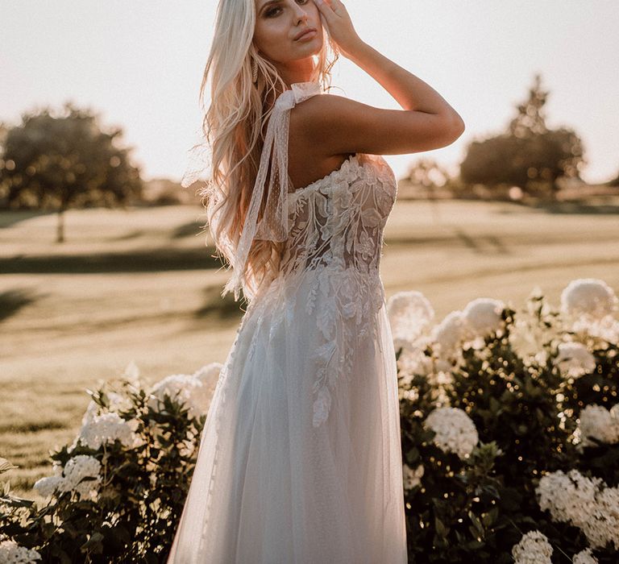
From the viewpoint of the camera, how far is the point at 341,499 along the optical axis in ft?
9.33

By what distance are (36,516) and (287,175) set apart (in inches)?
85.8

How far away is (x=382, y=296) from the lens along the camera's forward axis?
122 inches

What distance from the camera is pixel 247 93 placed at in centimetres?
293

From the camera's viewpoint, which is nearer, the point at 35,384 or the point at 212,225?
the point at 212,225

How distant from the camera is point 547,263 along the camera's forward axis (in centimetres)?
2273

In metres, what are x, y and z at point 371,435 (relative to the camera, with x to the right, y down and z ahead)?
(0.29, 0.73, 3.07)

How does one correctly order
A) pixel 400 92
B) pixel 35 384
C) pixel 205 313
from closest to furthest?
pixel 400 92 → pixel 35 384 → pixel 205 313

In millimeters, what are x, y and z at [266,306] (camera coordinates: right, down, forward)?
(-206, 118, 3100)

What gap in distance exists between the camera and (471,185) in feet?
254

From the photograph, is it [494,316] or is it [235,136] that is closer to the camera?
[235,136]

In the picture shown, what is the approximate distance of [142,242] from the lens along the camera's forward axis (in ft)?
124

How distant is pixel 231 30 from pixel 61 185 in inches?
1626

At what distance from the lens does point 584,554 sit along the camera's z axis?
3.34 metres

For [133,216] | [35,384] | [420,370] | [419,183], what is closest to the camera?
[420,370]

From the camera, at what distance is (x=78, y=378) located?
8.97 m

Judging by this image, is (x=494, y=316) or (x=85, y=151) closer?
(x=494, y=316)

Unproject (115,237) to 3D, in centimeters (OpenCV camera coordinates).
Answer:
(-1213, -280, 4053)

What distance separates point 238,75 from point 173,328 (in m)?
14.4

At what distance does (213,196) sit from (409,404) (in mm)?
2062

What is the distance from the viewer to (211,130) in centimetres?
311

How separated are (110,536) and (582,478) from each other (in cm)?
259

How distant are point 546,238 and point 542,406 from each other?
30321mm
